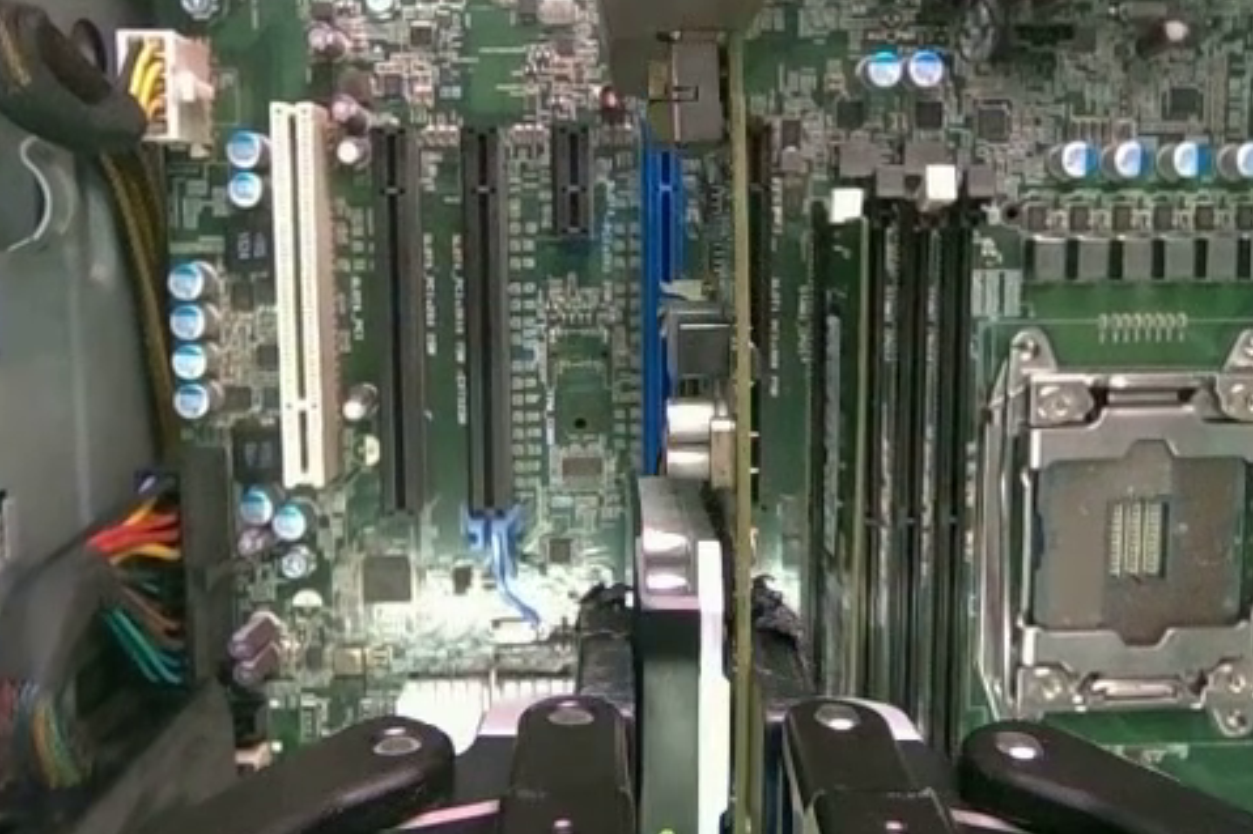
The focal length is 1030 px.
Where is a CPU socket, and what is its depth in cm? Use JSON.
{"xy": [1133, 487], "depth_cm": 24.7}
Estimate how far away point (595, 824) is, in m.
0.085
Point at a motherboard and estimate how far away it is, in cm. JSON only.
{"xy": [1086, 448], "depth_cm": 24.3}
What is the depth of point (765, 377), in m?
0.244
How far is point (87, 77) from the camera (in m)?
0.199
